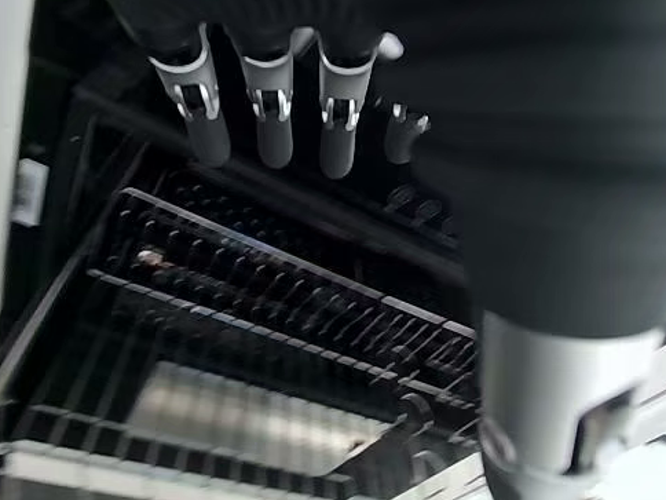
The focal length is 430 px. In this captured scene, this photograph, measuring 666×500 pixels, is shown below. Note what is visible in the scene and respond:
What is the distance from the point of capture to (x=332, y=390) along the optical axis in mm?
450

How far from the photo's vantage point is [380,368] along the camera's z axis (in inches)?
17.12

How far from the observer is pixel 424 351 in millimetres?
425

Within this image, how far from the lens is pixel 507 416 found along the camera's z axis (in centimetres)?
7.3

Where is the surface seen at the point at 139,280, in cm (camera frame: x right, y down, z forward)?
(-15.7, 2.5, 34.8)

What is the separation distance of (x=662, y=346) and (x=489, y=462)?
415 millimetres

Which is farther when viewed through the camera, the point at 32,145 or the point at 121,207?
the point at 121,207

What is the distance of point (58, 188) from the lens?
28.4 centimetres

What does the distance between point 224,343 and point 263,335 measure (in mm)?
37

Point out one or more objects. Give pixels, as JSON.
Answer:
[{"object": "rack", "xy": [235, 305]}]

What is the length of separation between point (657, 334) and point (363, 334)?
352mm

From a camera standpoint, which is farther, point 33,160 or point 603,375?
point 33,160

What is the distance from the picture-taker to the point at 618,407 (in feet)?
0.217

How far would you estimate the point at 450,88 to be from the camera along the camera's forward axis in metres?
0.056

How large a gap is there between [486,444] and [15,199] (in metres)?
0.324

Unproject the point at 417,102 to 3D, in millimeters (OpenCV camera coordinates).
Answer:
(13, -22, 64)

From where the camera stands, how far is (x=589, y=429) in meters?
0.068

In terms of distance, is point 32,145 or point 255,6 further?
point 32,145
